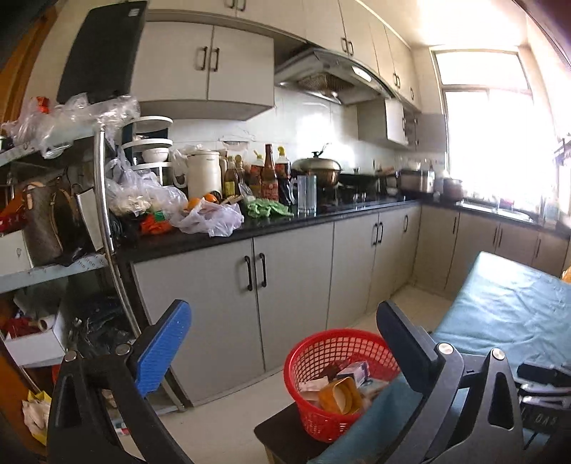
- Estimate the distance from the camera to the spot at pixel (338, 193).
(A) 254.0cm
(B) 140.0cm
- B
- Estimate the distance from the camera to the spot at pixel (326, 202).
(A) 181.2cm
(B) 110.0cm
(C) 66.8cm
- B
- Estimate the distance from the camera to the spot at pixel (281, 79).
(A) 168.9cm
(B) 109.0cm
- B
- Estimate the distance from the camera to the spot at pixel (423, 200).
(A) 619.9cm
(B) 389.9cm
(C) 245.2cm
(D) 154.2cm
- D
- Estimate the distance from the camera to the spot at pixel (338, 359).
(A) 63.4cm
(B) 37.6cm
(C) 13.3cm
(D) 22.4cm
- B
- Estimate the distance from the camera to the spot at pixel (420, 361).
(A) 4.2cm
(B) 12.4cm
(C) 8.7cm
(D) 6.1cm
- D
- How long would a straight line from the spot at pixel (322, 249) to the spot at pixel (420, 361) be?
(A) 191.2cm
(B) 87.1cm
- B
